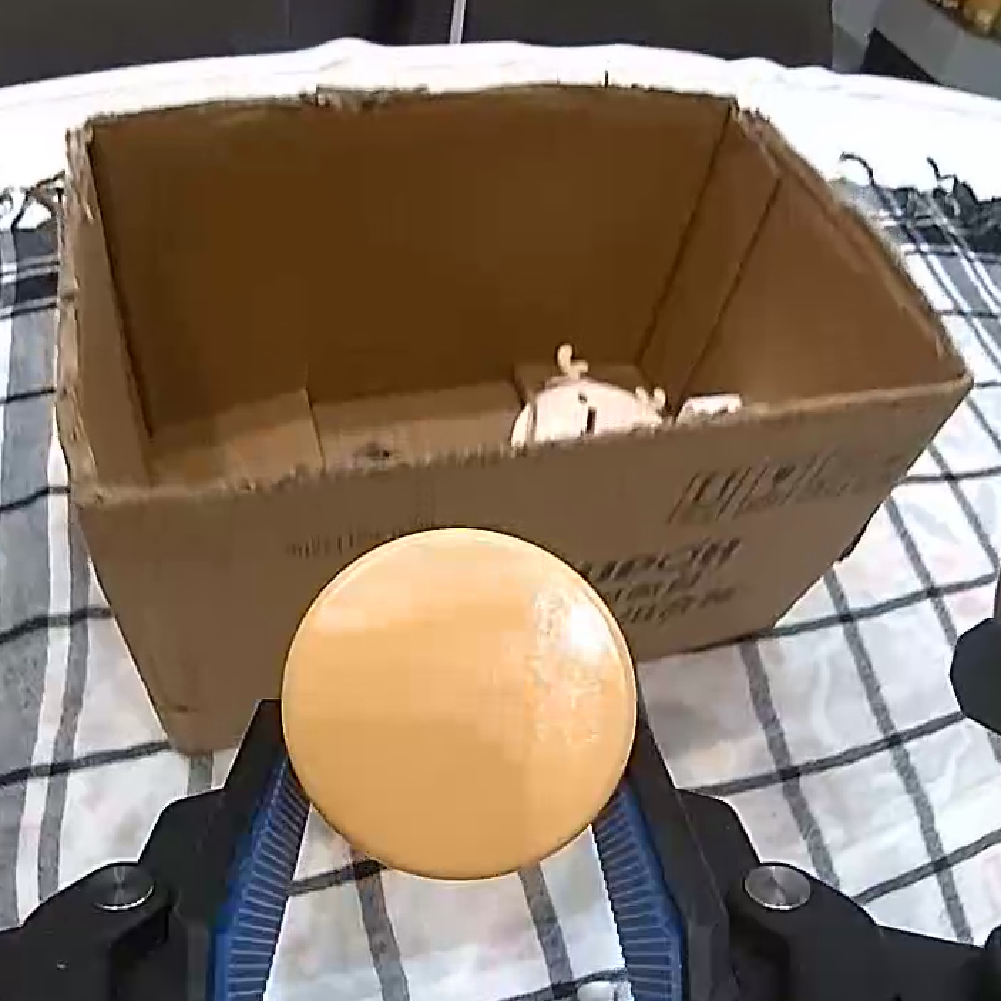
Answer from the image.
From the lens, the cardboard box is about twelve inches away.
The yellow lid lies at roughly four inches from the camera.
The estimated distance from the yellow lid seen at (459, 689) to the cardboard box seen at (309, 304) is ten inches.
